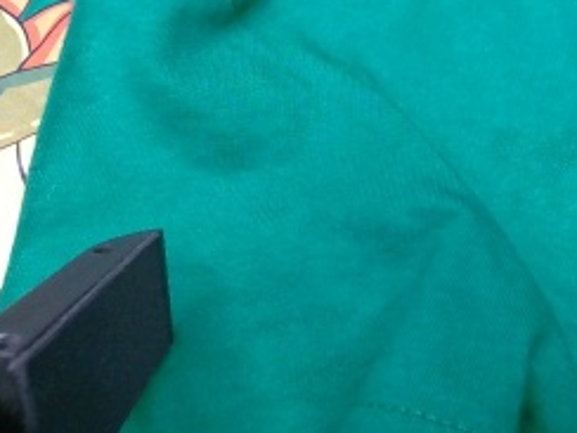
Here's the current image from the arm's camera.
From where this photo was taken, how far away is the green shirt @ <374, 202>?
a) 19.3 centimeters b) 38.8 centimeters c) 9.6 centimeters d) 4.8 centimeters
c
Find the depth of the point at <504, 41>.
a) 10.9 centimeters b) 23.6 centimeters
a
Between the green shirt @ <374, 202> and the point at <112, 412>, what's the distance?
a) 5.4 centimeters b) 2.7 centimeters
a
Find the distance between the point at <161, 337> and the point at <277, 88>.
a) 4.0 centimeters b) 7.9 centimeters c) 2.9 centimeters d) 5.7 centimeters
d
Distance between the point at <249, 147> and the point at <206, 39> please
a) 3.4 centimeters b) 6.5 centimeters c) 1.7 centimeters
a
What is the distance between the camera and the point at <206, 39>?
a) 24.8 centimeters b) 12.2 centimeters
b
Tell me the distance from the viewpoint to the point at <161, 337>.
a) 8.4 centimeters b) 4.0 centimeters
a
